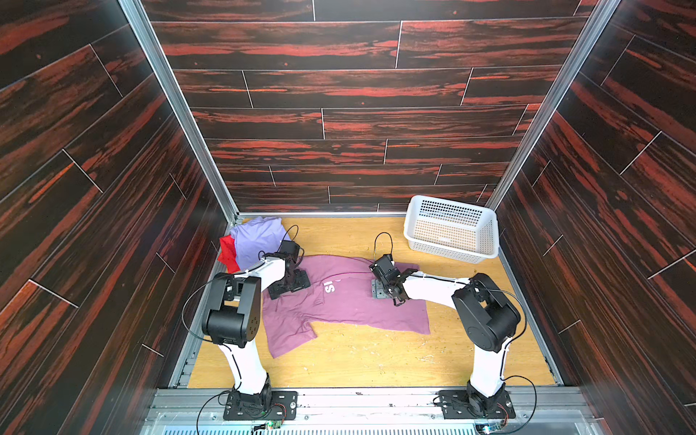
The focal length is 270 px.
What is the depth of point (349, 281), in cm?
100.6
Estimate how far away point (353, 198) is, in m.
1.180
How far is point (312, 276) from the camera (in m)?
1.023
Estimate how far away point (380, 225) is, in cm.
120.4
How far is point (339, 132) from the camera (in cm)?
93.3
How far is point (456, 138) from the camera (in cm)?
96.4
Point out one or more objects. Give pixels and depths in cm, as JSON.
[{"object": "white perforated plastic basket", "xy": [458, 231], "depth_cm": 115.9}, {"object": "aluminium front rail", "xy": [329, 411], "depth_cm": 75.1}]
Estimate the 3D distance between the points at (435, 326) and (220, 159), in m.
1.003
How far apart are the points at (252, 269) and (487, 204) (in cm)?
107.5
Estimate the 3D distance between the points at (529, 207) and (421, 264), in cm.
44.0
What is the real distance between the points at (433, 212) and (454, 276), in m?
0.309
